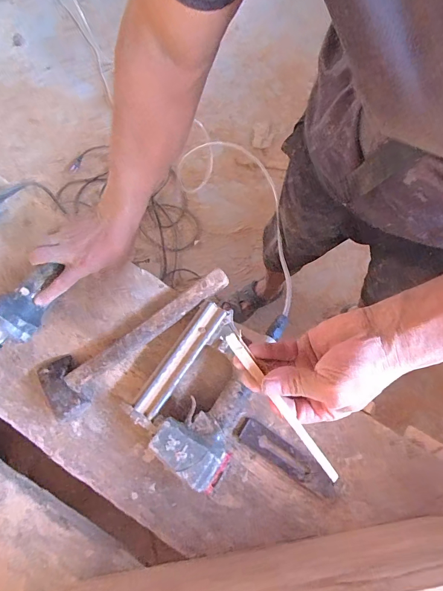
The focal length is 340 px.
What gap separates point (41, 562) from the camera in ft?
1.548

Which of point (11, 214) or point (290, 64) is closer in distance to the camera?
point (11, 214)

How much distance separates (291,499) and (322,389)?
12.22 inches

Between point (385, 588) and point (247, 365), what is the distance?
0.946 feet

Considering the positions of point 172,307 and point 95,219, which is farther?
point 172,307

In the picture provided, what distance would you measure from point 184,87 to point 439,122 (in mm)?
226

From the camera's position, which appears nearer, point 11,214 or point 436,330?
point 436,330

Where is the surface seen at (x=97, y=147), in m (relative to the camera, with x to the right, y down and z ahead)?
(-0.502, -0.599, 1.381)

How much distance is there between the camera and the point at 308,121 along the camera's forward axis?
483 mm

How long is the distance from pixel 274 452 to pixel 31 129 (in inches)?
60.91

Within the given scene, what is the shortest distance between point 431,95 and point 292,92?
5.374ft

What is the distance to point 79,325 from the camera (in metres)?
0.548

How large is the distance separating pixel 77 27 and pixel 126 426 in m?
1.754

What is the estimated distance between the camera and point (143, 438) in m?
0.513

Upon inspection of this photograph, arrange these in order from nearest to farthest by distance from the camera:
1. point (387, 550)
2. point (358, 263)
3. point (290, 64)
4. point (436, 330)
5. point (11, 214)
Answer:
point (436, 330), point (387, 550), point (11, 214), point (358, 263), point (290, 64)

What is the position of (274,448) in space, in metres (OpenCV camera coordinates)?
(0.080, 0.231, 0.517)

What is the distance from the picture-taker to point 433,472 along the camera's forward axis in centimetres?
52.3

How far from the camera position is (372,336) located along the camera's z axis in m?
0.288

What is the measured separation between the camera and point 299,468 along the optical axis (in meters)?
0.512

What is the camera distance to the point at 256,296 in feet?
4.036

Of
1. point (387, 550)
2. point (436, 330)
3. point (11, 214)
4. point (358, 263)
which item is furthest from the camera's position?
point (358, 263)

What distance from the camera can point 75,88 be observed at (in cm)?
141.1

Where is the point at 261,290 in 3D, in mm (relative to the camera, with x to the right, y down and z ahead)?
(145, -16, 1234)
